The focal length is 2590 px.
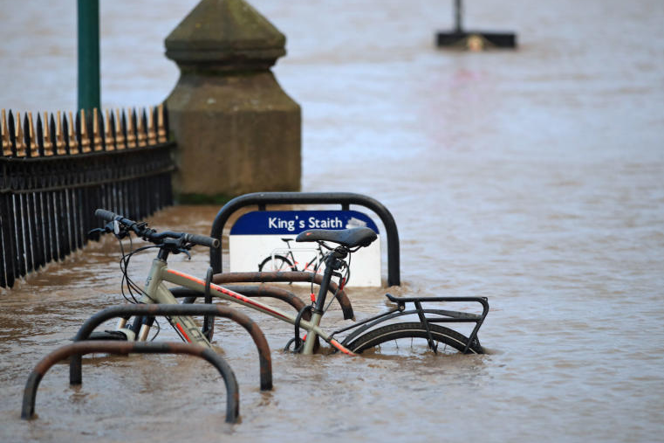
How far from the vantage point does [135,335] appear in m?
13.2

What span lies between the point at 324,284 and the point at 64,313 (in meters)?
3.06

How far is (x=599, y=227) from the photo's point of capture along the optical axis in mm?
21616

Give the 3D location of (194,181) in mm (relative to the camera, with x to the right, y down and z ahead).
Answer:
(-1268, -369, 23832)

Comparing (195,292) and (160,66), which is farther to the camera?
(160,66)

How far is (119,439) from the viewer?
11182 millimetres

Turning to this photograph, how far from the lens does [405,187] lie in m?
26.0

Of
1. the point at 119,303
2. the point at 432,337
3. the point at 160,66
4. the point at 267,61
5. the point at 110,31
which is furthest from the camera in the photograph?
the point at 110,31

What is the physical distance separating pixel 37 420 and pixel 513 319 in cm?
460

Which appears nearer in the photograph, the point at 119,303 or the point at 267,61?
the point at 119,303

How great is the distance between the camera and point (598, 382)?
1288 cm

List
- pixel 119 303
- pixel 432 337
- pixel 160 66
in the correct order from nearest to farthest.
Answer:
pixel 432 337
pixel 119 303
pixel 160 66

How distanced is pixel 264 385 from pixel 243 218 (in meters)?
4.16

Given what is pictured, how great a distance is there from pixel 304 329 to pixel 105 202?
7.14 m

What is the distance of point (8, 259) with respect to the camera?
17.3 metres

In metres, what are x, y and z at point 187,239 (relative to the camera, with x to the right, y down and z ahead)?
(-0.72, 0.09, 12.95)

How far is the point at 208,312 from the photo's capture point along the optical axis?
12168mm

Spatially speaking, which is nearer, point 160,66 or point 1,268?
point 1,268

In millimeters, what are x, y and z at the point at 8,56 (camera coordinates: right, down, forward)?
(-6839, -3484, 54707)

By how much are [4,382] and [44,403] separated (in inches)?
30.6

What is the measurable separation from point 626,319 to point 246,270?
8.99ft

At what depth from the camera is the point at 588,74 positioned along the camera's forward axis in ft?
159

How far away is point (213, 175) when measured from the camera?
77.9ft
